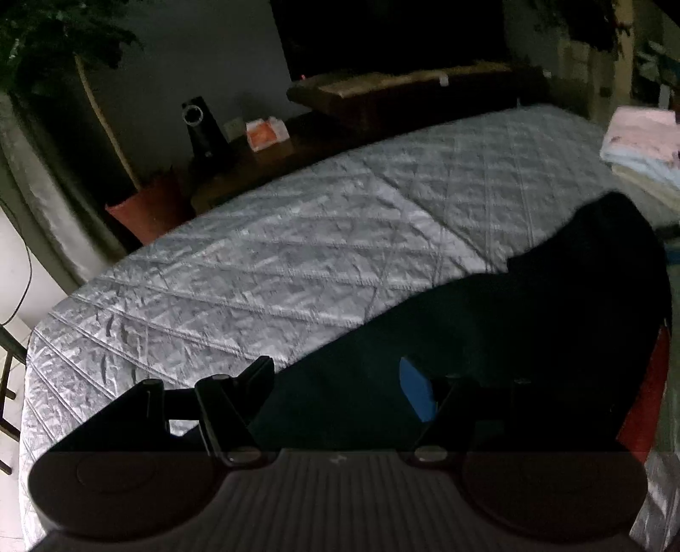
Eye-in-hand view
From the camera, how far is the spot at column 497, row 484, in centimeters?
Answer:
4.6
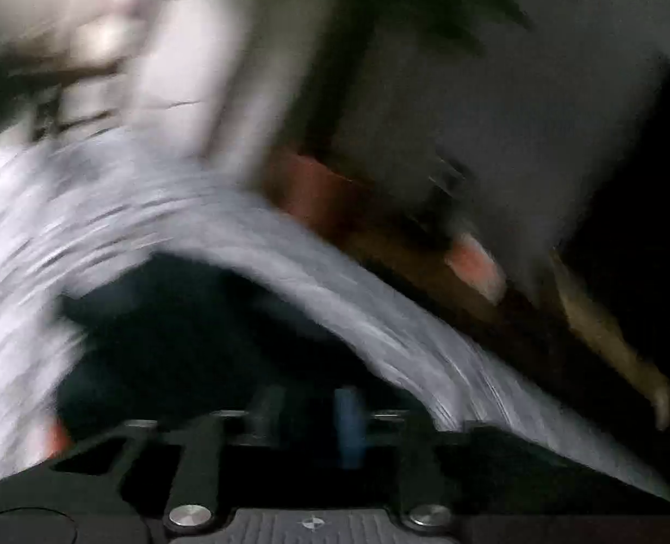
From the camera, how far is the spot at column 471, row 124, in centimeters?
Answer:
106.5
